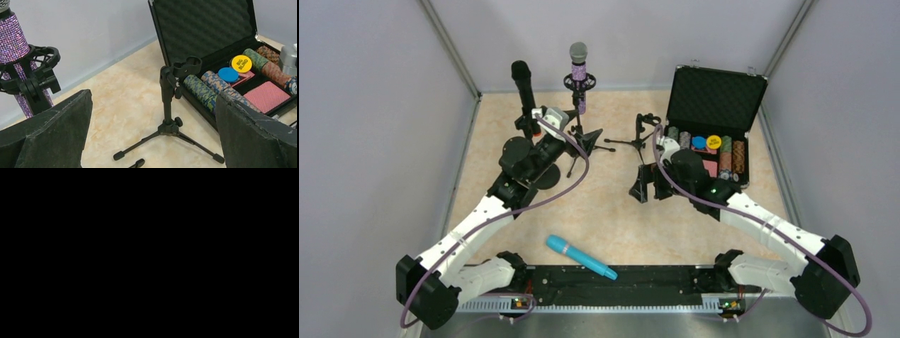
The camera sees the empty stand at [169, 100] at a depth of 17.3 inches.
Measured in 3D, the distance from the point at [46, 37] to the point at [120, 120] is 10.6 inches.
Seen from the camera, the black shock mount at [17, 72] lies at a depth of 11.0 inches.
